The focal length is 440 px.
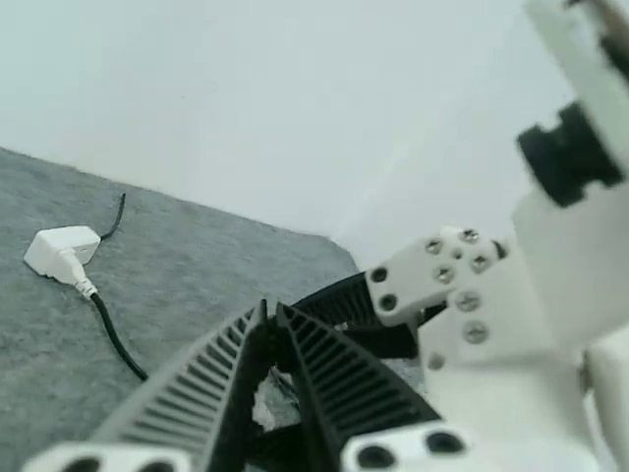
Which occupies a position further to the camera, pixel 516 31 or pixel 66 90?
pixel 516 31

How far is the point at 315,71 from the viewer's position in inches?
19.59

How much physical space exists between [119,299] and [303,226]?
1.168 feet

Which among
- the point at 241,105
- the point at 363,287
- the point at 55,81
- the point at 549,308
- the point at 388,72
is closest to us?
the point at 549,308

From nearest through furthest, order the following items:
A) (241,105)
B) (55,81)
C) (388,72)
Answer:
(55,81), (241,105), (388,72)

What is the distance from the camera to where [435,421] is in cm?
7.7

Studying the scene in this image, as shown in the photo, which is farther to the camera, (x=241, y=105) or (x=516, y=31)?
(x=516, y=31)

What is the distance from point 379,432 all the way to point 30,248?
1.038 feet

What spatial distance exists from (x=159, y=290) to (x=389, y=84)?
371 mm

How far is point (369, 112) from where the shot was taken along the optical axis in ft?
1.878

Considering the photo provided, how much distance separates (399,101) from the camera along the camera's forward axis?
0.583 m

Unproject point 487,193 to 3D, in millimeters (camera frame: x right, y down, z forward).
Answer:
(232, -60, 588)

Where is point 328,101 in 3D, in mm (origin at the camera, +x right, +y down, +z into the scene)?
(19, -164, 533)

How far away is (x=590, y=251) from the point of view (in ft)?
0.301

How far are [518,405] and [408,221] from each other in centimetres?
57.2

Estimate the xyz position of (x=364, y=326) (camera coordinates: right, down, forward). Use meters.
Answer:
(0.017, 0.029, 0.144)

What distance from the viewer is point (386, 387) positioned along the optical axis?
8.5 centimetres

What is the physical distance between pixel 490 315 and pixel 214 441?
68 millimetres

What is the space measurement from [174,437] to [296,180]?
21.13 inches

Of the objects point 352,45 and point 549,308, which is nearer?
point 549,308

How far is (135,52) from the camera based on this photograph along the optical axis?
1.337 feet

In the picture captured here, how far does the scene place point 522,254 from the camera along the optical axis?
109 millimetres

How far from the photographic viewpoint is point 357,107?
559mm
